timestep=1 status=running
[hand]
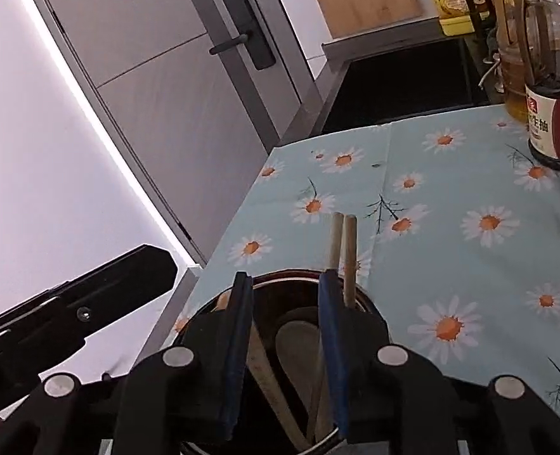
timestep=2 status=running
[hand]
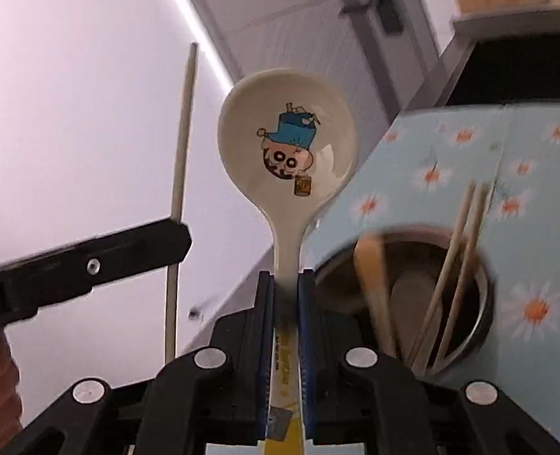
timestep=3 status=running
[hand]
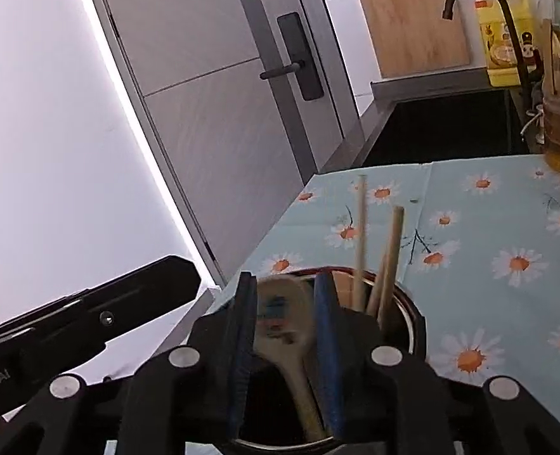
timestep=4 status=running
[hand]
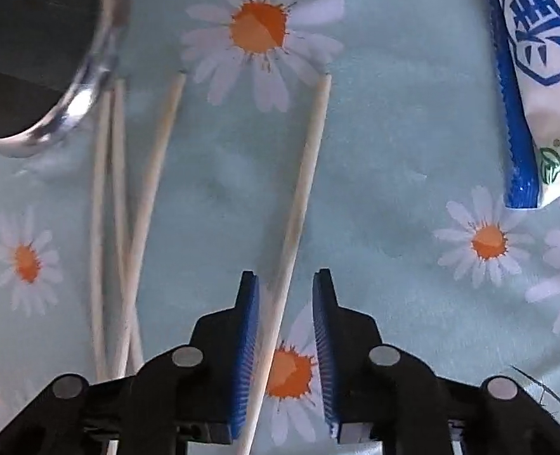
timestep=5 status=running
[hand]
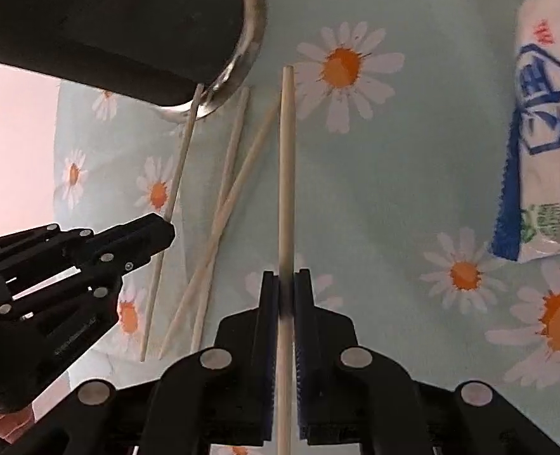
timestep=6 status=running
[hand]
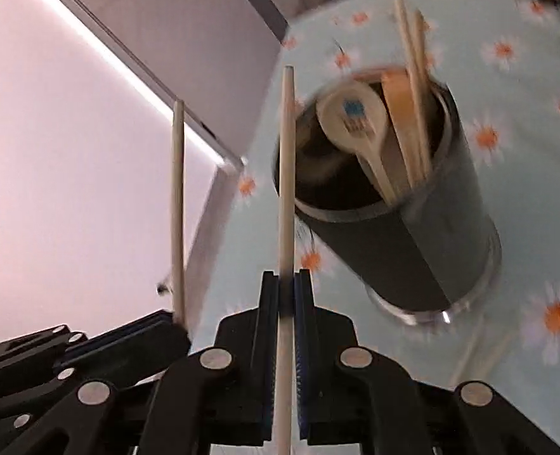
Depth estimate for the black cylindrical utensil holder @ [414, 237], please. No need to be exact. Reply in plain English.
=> Roughly 183 millimetres.
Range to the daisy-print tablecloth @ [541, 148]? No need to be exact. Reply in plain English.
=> About 290 millimetres from the camera.
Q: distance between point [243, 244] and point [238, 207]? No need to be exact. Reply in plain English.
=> Around 58 millimetres.
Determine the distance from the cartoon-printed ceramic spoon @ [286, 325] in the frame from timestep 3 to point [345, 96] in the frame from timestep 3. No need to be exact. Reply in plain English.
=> Around 1047 millimetres, point to point.
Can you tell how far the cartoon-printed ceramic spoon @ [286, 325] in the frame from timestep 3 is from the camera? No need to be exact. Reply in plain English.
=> 193 millimetres from the camera.
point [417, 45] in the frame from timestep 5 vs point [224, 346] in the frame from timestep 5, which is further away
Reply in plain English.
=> Point [417, 45] in the frame from timestep 5, it's more distant.
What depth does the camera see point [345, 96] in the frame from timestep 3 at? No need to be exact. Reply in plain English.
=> Somewhere near 1120 millimetres.
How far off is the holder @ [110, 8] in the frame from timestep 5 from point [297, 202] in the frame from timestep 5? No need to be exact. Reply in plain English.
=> About 135 millimetres.
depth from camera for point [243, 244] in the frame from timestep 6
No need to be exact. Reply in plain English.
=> That's 444 millimetres.
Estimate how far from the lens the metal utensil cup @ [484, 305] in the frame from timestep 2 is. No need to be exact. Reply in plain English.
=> The camera is 159 millimetres from the metal utensil cup @ [484, 305] in the frame from timestep 2.
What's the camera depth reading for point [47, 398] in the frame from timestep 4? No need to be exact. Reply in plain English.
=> I'd estimate 64 millimetres.
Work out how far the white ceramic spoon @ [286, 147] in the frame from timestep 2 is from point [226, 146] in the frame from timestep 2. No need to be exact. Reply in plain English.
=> Looks like 18 millimetres.
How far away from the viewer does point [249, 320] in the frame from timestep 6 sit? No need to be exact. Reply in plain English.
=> Point [249, 320] in the frame from timestep 6 sits about 97 millimetres away.
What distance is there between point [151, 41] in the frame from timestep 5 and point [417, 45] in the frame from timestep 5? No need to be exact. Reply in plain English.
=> About 132 millimetres apart.
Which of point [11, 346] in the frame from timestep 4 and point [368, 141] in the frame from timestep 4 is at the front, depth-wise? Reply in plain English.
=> That would be point [368, 141] in the frame from timestep 4.
